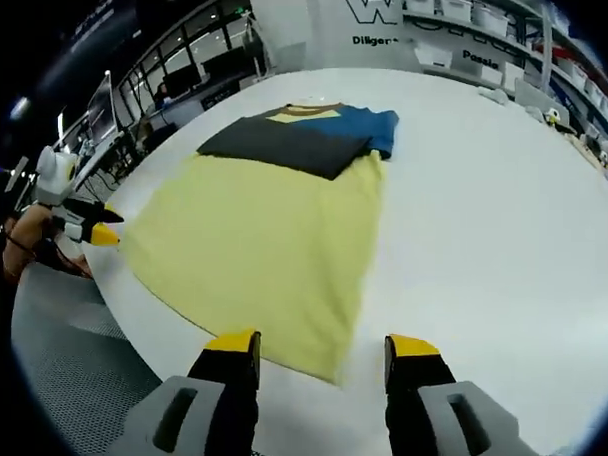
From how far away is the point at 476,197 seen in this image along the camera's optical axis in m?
0.17

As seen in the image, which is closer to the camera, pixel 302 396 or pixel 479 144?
pixel 302 396

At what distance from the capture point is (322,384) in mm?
105

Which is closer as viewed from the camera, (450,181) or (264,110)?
(450,181)

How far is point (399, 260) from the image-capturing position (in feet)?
0.49

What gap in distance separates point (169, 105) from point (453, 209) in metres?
2.85

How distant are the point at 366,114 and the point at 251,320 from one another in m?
0.36

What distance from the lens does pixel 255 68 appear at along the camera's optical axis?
6.433ft

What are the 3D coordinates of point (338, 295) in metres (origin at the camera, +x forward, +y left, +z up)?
(0.142, -0.024, -0.047)

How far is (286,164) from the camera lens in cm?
25.8

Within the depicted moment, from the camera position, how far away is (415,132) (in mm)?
274

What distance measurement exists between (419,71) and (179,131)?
1537 mm

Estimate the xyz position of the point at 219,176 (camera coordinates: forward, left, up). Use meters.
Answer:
(0.281, 0.122, 0.075)

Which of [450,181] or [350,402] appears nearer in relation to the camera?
[350,402]

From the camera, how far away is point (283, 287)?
0.504 ft

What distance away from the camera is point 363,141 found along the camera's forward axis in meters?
0.25

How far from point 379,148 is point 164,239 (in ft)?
0.95
